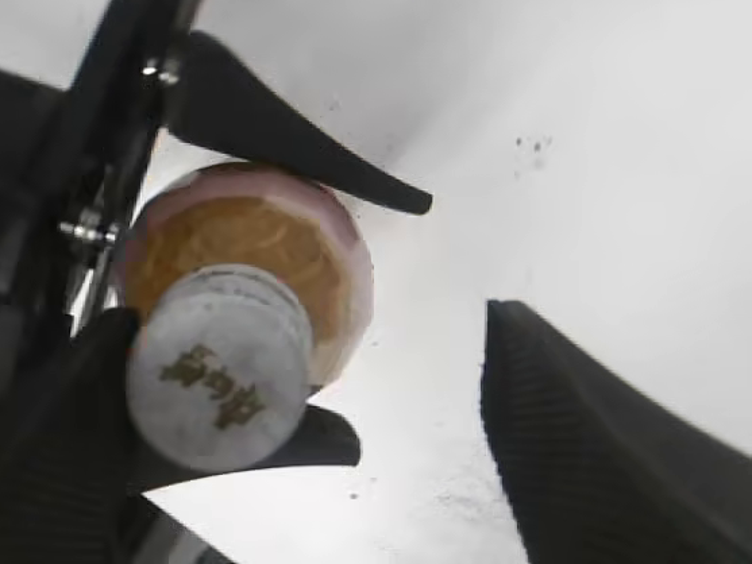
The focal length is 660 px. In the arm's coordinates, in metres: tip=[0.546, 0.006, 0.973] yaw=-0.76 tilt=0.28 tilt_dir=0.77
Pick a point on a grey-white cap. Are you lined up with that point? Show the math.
Grey-white cap: at (219, 391)
Where the gripper would land: (316, 354)
Error right in the picture ≈ -0.015 m
Error up in the picture ≈ 0.004 m
Picture right, in the arm's axes = (cos(yaw), sin(yaw)) = (cos(-0.76), sin(-0.76)) = (0.725, -0.689)
Picture up, in the arm's axes = (-sin(yaw), cos(yaw)) = (0.689, 0.725)
Move = error right × picture right + error up × picture up = -0.015 × (0.725, -0.689) + 0.004 × (0.689, 0.725) = (-0.008, 0.013) m
New position = tip + move = (0.546, 0.006) + (-0.008, 0.013) = (0.538, 0.019) m
Length of the move = √((-0.008)² + 0.013²) = 0.015 m
Lined up (within 0.02 m)? 0.015 < 0.02, so yes
